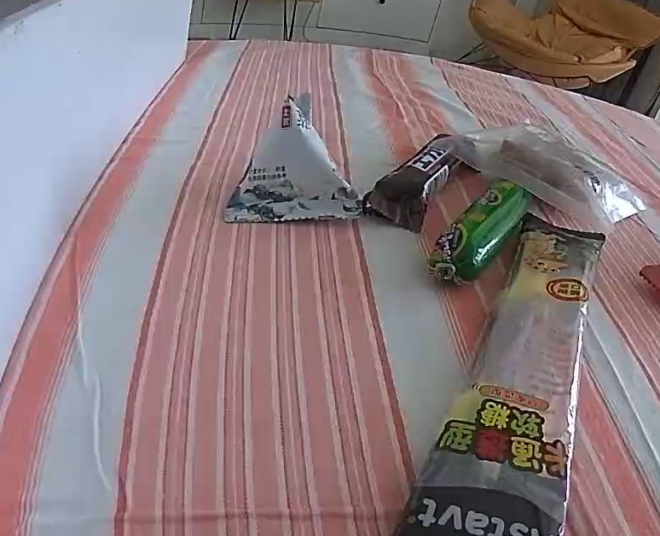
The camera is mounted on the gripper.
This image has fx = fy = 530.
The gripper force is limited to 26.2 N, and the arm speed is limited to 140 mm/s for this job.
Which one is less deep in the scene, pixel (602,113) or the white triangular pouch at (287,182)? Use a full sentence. Comparing how far pixel (602,113) and the white triangular pouch at (287,182) are from the camera, the nearer is the white triangular pouch at (287,182).
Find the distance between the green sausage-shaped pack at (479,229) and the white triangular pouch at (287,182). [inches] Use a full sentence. In the real scene, the green sausage-shaped pack at (479,229) and the white triangular pouch at (287,182) are separated by 3.3 inches, point to point.
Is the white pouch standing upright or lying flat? The white pouch is standing upright.
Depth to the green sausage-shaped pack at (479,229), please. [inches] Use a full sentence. The green sausage-shaped pack at (479,229) appears at a camera distance of 8.0 inches.
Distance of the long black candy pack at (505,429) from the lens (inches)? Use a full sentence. The long black candy pack at (505,429) lies at roughly 5.2 inches from the camera.
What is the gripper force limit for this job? The gripper force limit for this job is 26.2 N.
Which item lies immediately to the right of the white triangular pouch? A dark brown wrapped bar lies immediately to the right of the white triangular pouch.
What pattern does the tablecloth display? The tablecloth displays a pattern of stripes in red, pink and white.
